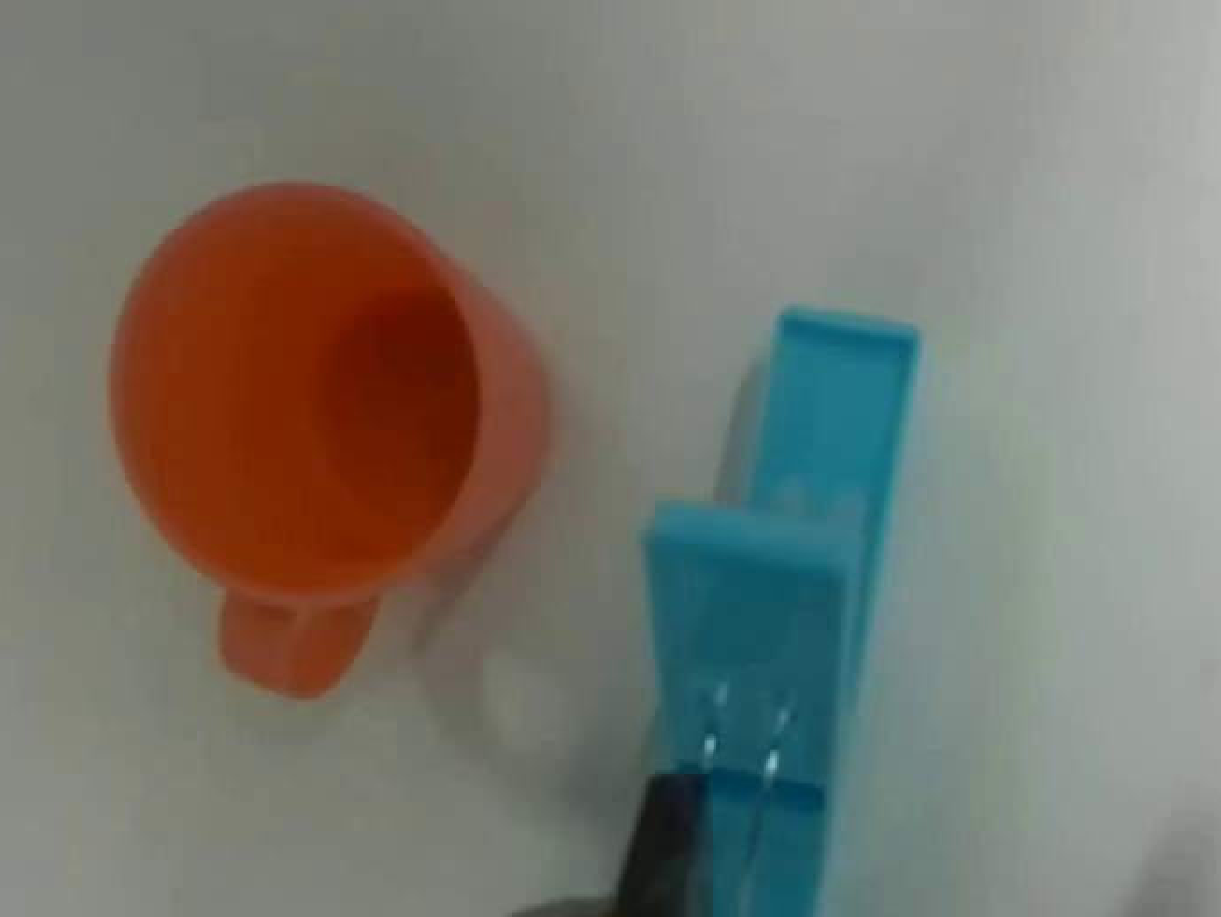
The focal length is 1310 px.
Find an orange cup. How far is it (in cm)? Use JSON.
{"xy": [333, 414], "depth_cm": 22.0}
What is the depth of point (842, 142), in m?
0.204
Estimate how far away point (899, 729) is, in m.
0.217
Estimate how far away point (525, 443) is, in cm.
20.6
